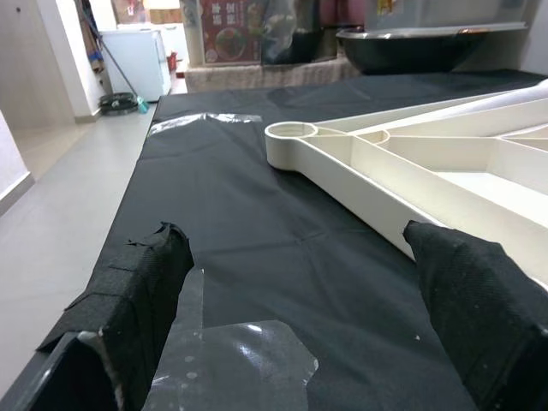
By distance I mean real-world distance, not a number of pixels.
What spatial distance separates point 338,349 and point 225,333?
58mm

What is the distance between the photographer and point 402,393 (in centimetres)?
15.5

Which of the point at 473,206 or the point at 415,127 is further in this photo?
the point at 415,127

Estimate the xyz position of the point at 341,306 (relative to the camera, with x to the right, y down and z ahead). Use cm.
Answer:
(3.6, 5.6, 20.0)

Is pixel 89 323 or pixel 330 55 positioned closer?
pixel 89 323

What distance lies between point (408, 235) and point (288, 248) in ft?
0.485

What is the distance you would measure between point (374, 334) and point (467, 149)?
233 millimetres

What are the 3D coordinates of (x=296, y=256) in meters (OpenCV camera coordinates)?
(0.013, 0.034, 0.241)

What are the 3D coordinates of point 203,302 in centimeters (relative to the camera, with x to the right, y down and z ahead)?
(-4.3, 5.6, 20.6)

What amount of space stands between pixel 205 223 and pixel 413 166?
164 millimetres

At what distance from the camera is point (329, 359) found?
0.170 metres

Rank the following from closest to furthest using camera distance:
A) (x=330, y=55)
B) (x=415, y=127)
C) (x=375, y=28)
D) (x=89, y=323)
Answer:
(x=89, y=323)
(x=415, y=127)
(x=375, y=28)
(x=330, y=55)

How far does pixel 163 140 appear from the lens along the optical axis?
463mm

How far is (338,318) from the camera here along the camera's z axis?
19.2 centimetres

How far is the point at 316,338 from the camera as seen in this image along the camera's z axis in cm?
18.1

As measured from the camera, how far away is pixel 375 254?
0.241 meters

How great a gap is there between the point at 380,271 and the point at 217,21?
1.012 metres

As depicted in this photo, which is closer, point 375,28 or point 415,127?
point 415,127

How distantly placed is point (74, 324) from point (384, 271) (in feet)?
0.643

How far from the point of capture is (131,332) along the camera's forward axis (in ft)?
0.222

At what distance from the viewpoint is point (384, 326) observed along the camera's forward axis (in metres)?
0.187

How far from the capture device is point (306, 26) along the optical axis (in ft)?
3.530

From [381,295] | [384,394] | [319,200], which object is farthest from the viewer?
[319,200]
